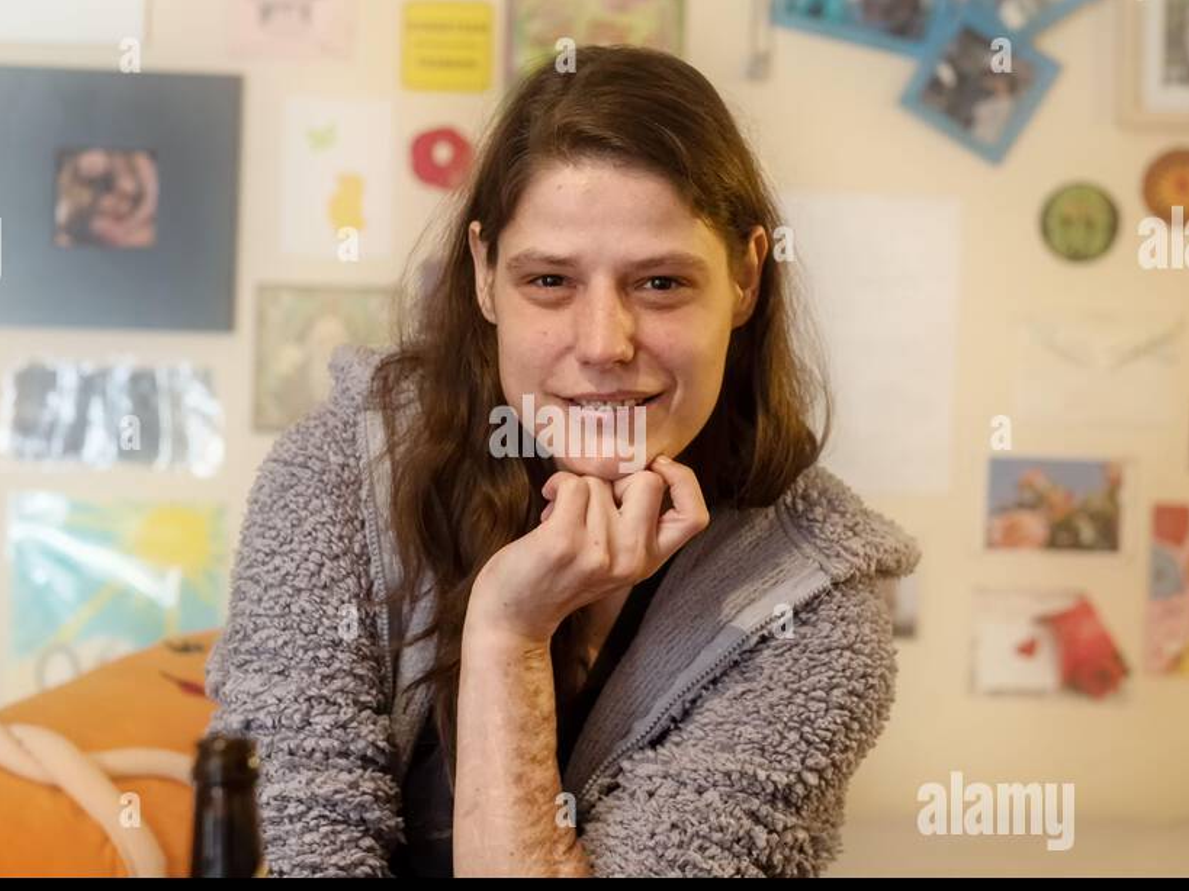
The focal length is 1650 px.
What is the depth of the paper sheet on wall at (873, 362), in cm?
191.9
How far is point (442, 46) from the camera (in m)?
1.84
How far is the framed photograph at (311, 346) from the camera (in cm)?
184.9
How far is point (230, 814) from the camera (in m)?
0.95
